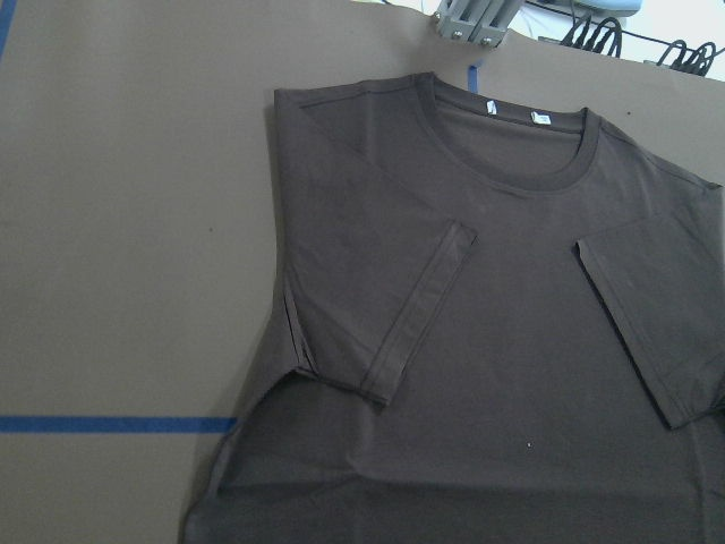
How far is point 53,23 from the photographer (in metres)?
0.39

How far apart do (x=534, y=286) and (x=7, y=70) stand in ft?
1.40

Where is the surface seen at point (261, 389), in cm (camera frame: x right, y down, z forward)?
(-6.7, 7.5, 34.8)

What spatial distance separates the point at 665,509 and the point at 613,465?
56 mm

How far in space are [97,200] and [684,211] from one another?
53.1 cm

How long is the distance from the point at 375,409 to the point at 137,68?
0.31m

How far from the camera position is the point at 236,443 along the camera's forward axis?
1.092 ft

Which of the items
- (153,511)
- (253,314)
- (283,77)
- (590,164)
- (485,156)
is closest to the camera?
(153,511)

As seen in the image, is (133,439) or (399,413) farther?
(399,413)

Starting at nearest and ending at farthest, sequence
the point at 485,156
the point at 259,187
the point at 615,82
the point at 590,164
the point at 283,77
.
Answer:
the point at 259,187
the point at 283,77
the point at 485,156
the point at 590,164
the point at 615,82

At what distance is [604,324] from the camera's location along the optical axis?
0.45 meters

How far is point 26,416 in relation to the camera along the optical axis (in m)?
0.30

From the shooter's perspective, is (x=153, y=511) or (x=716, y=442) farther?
(x=716, y=442)

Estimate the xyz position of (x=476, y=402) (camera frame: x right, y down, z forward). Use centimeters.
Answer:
(8.4, 9.5, 39.3)

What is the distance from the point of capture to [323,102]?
0.44 m

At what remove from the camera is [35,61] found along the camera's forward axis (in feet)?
1.22

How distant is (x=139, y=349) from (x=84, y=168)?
13.2 centimetres

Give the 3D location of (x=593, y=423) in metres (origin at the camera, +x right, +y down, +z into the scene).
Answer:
(0.183, 0.118, 0.419)

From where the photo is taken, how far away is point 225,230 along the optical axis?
14.76 inches

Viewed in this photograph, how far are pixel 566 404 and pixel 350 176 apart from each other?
0.818 feet

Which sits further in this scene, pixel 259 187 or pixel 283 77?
pixel 283 77

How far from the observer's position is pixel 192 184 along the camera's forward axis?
378 mm

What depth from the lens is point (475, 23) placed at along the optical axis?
0.51 m
